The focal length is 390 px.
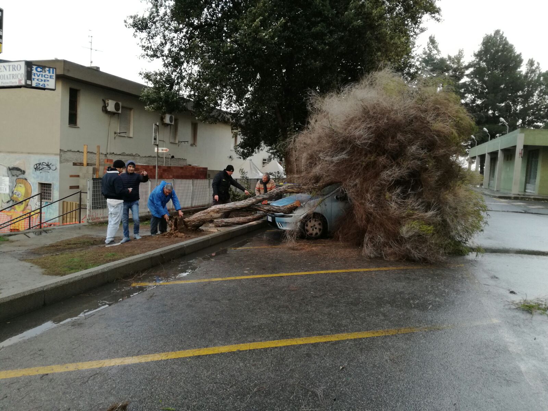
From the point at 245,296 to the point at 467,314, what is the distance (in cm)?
282

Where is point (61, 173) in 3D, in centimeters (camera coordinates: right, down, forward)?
(-796, -120, 1462)

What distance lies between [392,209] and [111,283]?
5.10 m

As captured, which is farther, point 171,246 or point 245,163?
point 245,163

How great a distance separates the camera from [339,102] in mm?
8375

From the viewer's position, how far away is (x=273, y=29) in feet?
38.9

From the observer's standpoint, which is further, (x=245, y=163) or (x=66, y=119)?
(x=245, y=163)

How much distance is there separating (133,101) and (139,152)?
2.35 m

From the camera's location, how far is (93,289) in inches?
220

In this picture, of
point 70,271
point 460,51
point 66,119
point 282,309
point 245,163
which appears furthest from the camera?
point 460,51

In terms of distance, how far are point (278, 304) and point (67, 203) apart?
493 inches

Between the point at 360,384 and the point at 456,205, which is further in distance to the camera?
the point at 456,205

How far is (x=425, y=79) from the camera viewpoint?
813 centimetres

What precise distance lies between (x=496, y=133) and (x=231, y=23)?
179ft

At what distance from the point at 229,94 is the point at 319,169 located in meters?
7.36

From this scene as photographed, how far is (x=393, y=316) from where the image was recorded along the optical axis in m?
4.65

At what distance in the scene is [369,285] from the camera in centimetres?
596

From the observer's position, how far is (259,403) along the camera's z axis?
2867 millimetres

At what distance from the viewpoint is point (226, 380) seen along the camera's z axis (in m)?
3.17

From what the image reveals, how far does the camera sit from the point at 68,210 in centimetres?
1467

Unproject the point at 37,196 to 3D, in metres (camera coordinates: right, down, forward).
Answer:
(-9.13, -0.35, 15.07)

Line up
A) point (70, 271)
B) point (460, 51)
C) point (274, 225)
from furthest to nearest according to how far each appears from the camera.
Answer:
point (460, 51) > point (274, 225) > point (70, 271)

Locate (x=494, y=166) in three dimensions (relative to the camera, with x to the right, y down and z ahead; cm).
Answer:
(2585, -460, 4588)
